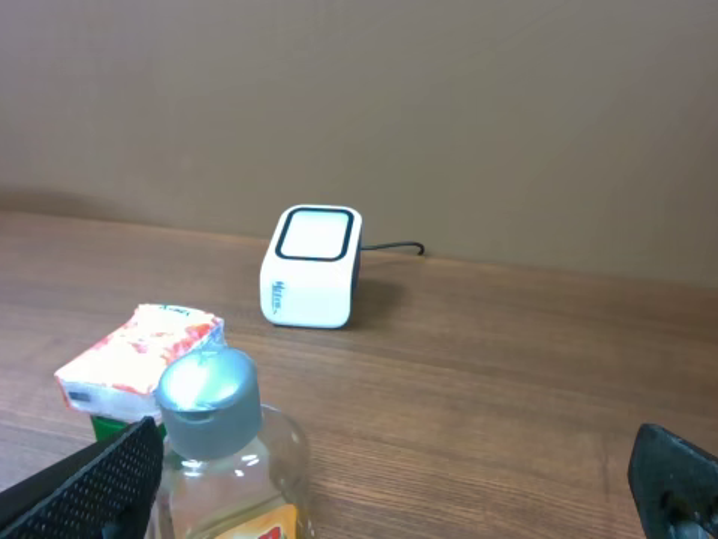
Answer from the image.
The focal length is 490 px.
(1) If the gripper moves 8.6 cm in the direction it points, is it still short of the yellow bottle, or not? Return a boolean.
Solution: False
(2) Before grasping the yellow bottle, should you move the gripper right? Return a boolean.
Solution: False
